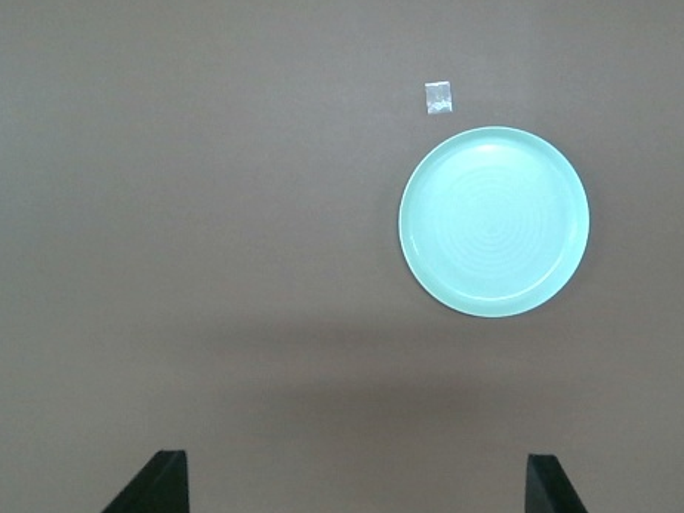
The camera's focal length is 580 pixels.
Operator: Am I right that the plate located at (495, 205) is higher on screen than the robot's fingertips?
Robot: Yes.
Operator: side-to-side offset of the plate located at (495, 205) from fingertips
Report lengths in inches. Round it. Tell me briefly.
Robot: Estimate: 4 inches right.
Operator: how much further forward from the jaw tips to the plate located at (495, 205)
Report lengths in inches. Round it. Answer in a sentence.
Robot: I'd say 16 inches.
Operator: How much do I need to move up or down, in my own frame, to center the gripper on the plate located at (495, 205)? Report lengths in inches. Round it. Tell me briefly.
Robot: About 3 inches up.
